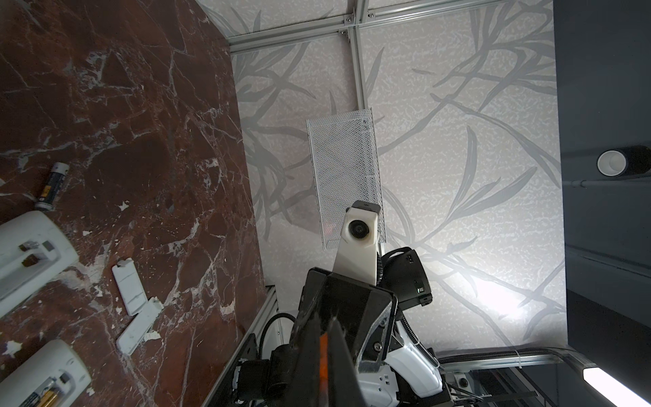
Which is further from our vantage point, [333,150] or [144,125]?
[333,150]

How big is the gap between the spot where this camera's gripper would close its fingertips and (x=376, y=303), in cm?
12.9

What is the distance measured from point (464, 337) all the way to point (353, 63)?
2.921ft

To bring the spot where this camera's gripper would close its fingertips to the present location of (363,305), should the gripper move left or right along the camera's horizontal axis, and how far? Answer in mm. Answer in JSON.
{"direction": "right", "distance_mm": 39}

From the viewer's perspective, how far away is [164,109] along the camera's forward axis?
36.3cm

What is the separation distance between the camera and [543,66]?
66.8cm

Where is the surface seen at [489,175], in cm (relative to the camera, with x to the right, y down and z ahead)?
(51.3, -8.0, 70.7)

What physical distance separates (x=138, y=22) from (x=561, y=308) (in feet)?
4.039

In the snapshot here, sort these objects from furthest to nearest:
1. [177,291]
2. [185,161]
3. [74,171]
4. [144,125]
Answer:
[185,161], [177,291], [144,125], [74,171]

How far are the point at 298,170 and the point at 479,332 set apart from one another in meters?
0.775

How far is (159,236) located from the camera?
324mm

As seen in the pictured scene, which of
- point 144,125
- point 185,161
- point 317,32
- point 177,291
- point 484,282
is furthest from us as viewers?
point 484,282

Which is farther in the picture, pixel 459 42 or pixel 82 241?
pixel 459 42

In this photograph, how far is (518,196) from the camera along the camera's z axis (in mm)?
706

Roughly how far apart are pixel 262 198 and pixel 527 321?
935 mm

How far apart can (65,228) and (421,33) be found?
870 millimetres

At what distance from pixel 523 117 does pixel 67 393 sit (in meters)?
1.028

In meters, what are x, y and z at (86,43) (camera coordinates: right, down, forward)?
(-0.266, -0.167, 0.255)

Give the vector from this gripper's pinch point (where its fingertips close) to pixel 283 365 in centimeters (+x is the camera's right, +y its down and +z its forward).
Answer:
(-7.4, 23.2, 33.1)

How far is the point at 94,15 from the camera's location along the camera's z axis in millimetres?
268

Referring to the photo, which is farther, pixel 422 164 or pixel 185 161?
pixel 422 164

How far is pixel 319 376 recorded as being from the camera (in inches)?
2.64

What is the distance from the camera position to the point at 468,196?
71.7cm

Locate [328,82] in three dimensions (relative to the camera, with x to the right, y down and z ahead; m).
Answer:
(0.012, -0.350, 0.712)

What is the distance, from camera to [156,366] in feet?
0.960

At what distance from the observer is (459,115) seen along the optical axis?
699 millimetres

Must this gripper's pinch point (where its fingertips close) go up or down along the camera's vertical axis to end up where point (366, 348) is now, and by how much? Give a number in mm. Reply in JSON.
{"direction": "down", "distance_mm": 74}
